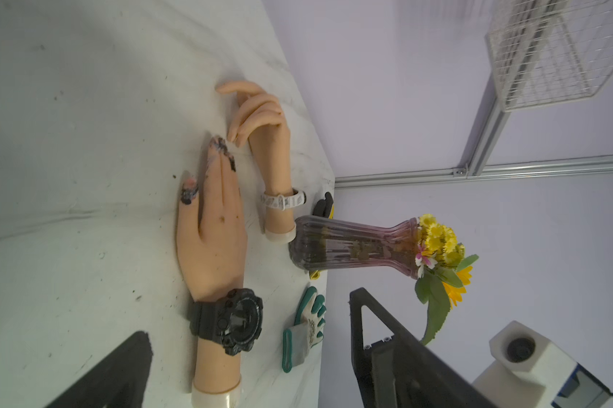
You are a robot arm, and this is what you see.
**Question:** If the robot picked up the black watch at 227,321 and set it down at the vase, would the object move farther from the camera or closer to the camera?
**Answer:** farther

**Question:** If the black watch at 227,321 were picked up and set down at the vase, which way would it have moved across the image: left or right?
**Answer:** right

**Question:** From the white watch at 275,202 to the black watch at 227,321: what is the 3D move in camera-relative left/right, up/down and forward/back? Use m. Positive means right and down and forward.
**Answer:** (-0.043, +0.100, -0.117)

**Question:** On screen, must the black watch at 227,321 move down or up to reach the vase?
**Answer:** up

